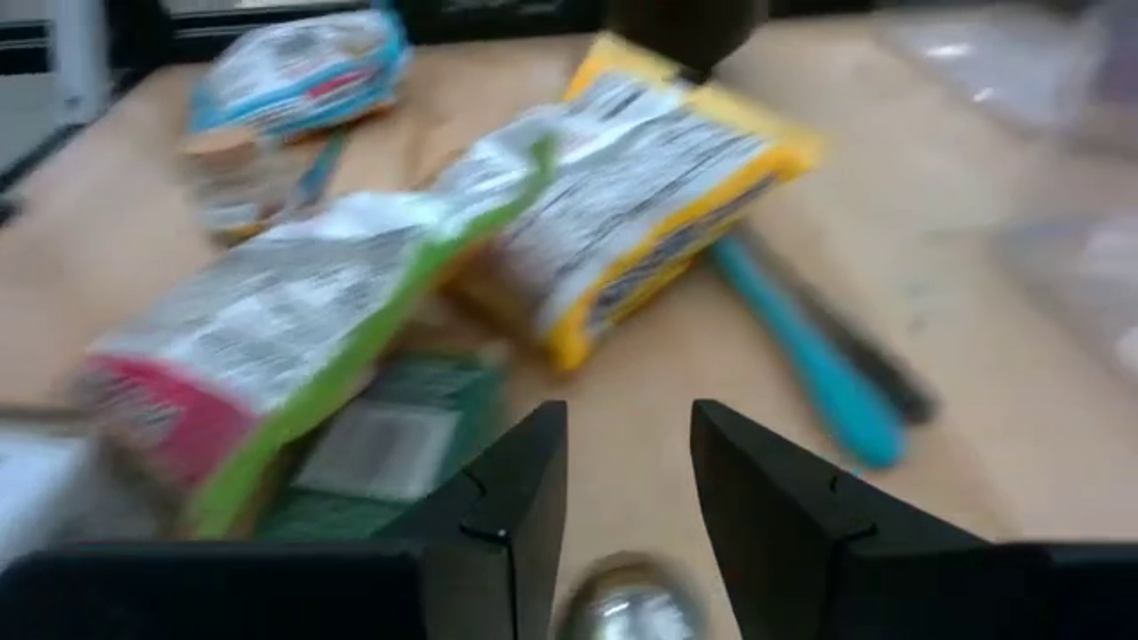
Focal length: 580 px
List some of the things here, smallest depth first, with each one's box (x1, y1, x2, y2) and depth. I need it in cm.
1. green snack bag: [76, 121, 553, 537], 12.0 cm
2. green snack bag: [256, 352, 503, 540], 14.0 cm
3. shiny metal object: [555, 553, 706, 640], 14.7 cm
4. teal handled utensil: [709, 235, 905, 468], 17.9 cm
5. yellow snack bag: [450, 34, 818, 370], 21.3 cm
6. small glass jar: [183, 126, 302, 247], 22.6 cm
7. teal handled utensil: [272, 126, 350, 224], 31.3 cm
8. blue plastic package: [188, 7, 411, 139], 33.2 cm
9. clear plastic bag: [878, 2, 1081, 132], 39.1 cm

